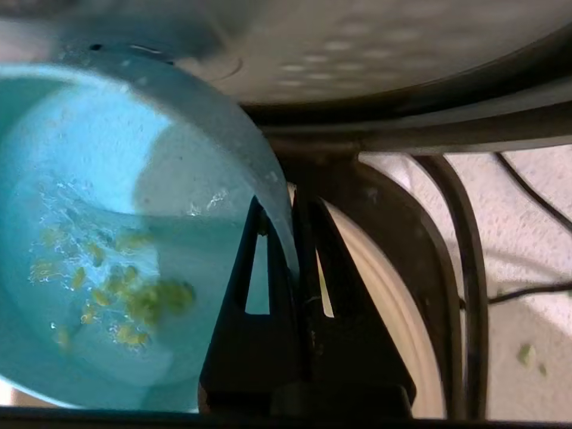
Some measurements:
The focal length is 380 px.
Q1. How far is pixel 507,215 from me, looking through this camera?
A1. Approx. 0.366 meters.

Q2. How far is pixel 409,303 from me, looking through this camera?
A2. Approx. 0.197 meters.

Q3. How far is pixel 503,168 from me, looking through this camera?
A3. Approx. 0.378 meters.

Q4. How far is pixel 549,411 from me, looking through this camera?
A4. Approx. 0.317 meters.

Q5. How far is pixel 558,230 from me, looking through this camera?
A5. Approx. 0.360 meters.

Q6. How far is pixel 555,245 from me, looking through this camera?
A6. Approx. 0.356 meters.

